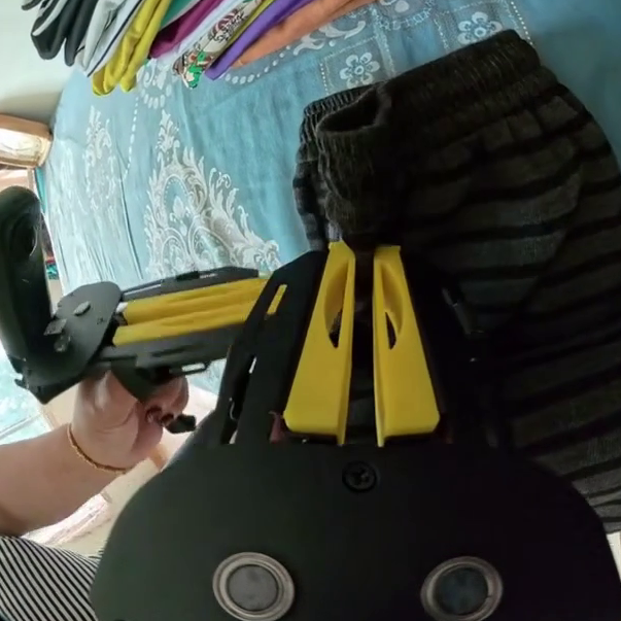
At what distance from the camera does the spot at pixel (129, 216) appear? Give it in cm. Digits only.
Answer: 57.9
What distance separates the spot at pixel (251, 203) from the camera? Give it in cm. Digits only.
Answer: 35.4
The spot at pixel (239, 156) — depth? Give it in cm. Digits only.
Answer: 33.8
